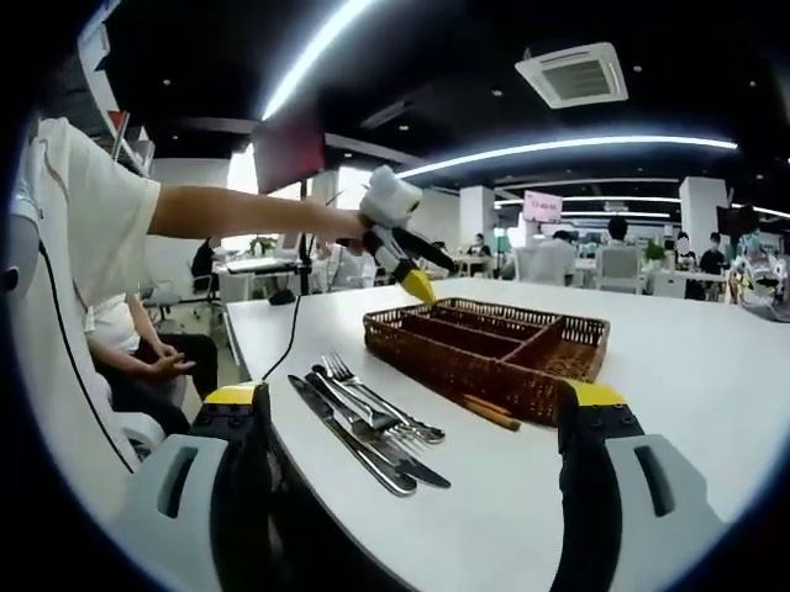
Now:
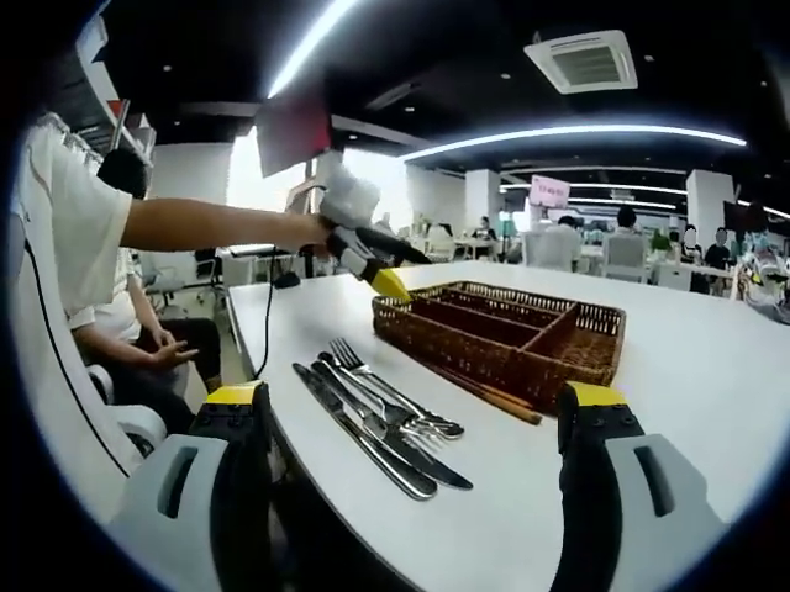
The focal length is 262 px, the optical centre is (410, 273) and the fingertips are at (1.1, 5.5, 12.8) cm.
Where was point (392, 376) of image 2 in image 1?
[380, 387]
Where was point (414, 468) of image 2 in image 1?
[396, 468]
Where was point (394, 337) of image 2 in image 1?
[384, 351]
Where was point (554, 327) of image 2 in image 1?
[537, 339]
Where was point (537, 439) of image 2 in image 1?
[516, 444]
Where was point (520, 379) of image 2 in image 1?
[499, 388]
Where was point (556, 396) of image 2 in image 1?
[535, 403]
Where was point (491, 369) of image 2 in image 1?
[473, 379]
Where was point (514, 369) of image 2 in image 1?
[493, 379]
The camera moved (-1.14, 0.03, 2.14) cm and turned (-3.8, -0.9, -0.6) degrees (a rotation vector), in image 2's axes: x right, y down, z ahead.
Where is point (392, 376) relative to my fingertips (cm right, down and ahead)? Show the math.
In image 1: (380, 387)
Lens distortion: too large to triangulate
Depth by eye: about 27.5 cm
Right of the camera: about -2.0 cm
Down from the camera: about 11.5 cm
From the fingertips = (right, down, depth) - fingertips = (-2.0, 11.5, 27.5) - (1.1, 5.5, 12.8) = (-3.1, 6.0, 14.7) cm
Would closing now pinch that exact spot? no
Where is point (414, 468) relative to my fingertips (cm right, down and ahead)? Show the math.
In image 1: (396, 468)
Lens distortion: large, but it has little effect on this depth
Without the rotation = (396, 468) rotated by (3.8, 0.9, 0.6) degrees = (399, 442)
Shift in y = 442 - 468 = -26 px
Pixels from centre = 442 - 273 = 169 px
Depth = (focal length * move down - pixels from centre * move ahead) / shift = (262 * 0.03 - 169 * 2.14) / (-26) = (7.86 - 361.66) / (-26) = -353.8 / (-26) = 13.6 cm
Right of the camera: about 0.3 cm
Down from the camera: about 12.7 cm
From the fingertips = (right, down, depth) - fingertips = (0.3, 12.7, 13.6) - (1.1, 5.5, 12.8) = (-0.8, 7.2, 0.8) cm
Would closing now pinch that exact spot? no
